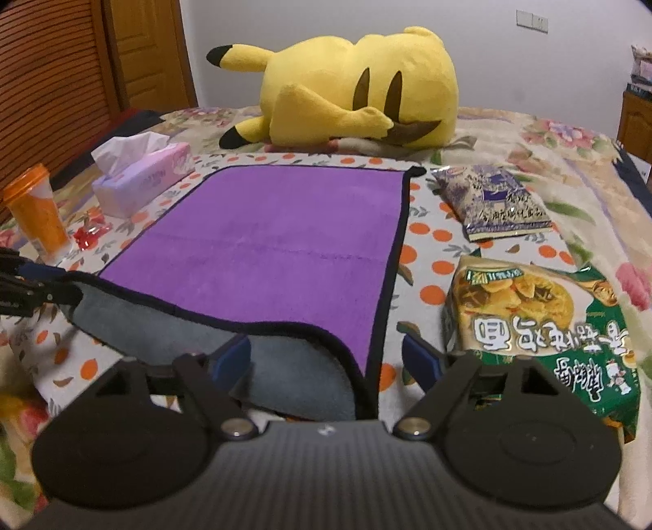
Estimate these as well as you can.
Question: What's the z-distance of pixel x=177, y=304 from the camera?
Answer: 23 cm

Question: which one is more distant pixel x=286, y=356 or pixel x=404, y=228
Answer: Pixel x=404, y=228

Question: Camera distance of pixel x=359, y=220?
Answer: 30 cm

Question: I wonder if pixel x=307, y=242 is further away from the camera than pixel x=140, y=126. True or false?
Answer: False

